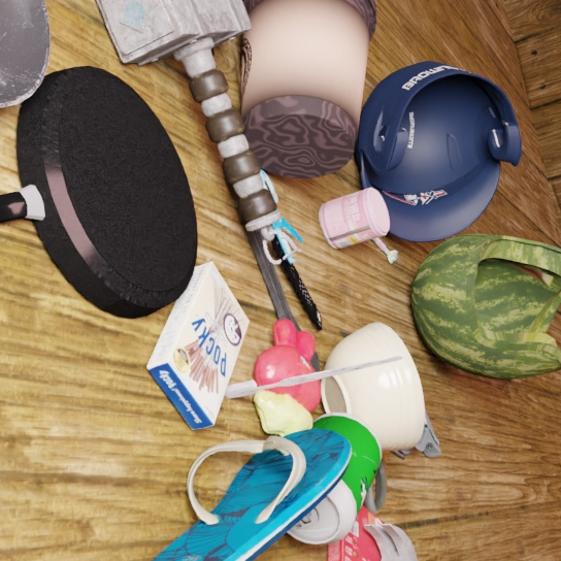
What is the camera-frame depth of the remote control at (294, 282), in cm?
111.6
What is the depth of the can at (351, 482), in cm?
98.2
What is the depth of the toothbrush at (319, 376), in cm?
90.1
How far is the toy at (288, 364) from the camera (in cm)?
100.0
